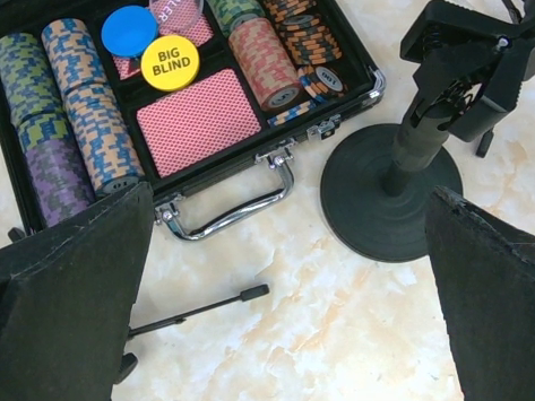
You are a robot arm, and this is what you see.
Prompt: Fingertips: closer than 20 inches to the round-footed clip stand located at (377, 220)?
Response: yes

